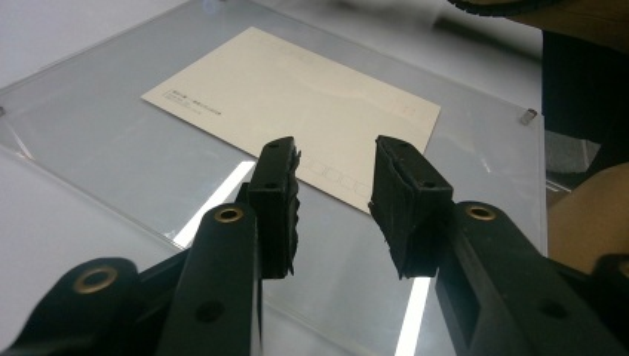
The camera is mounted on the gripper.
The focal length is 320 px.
**Checking: how far is the matte cream card at column 297, row 111 from my camera right now?
A. 23.5 centimetres
B. 43.7 centimetres**
A

**How far is the surface at column 350, row 163 from where the picture was taken?
A. 21.0 centimetres
B. 14.7 centimetres**
A

**So which is further, the surface at column 383, row 291 or the surface at column 370, row 143?
A. the surface at column 383, row 291
B. the surface at column 370, row 143**
B

